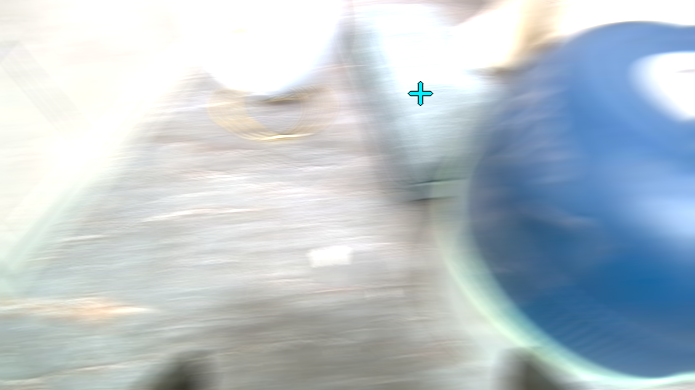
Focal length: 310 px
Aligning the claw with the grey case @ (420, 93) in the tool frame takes 4 cm to the right and 5 cm up.
